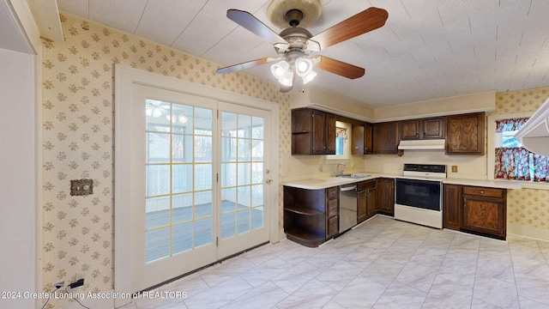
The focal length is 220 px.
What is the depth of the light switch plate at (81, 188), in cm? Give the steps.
Opposite edges: (70, 187), (93, 187)
Physical size ≈ 19.0 cm
Apparent size = 93 - 70 = 23 px
Depth = focal length * physical size / apparent size = 220 * 19.0 / 23 = 181.7 cm
